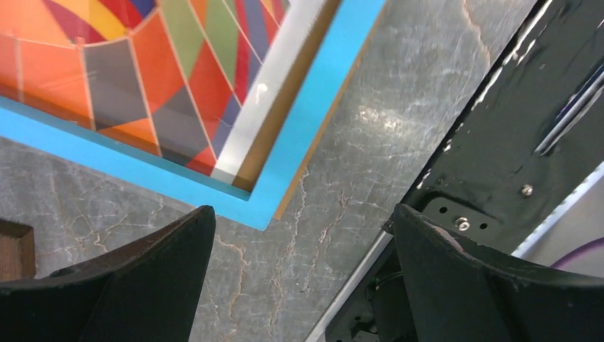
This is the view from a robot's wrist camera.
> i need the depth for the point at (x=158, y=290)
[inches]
The depth is 3.6 inches.
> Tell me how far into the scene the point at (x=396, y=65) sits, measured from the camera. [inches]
Looks like 7.8 inches.
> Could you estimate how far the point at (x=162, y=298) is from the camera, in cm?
Approximately 9.4 centimeters.
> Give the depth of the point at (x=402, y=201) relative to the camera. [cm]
It's about 24.9 centimeters away.
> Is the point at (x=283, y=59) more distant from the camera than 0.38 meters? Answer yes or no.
No
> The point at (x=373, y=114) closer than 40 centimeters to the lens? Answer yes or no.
Yes
